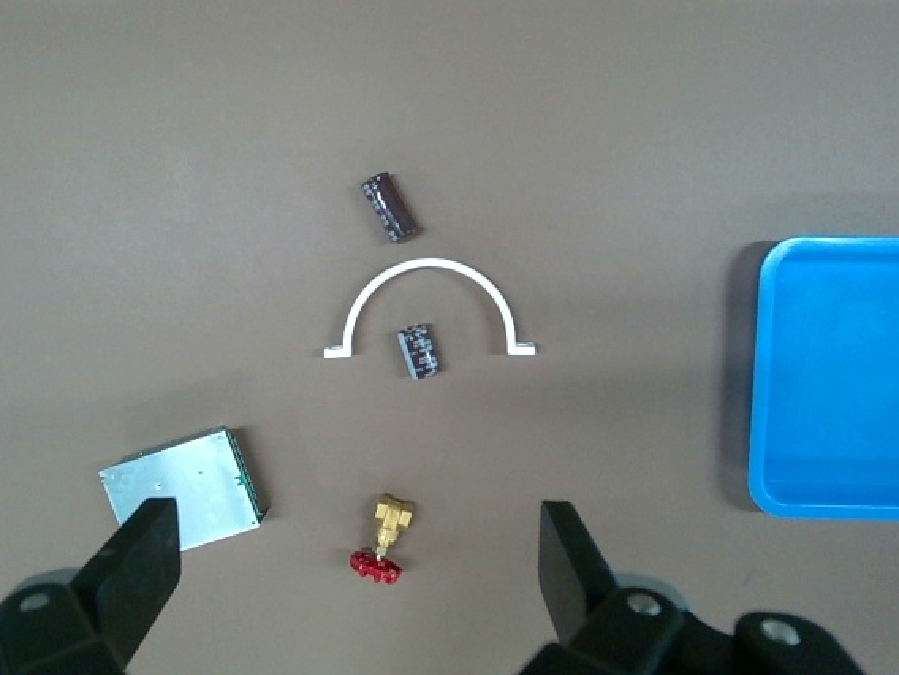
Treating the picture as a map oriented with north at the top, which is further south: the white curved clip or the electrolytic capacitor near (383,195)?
The white curved clip.
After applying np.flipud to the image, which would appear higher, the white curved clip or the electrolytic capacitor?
The white curved clip.
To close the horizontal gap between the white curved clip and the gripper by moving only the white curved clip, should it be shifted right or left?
Left.
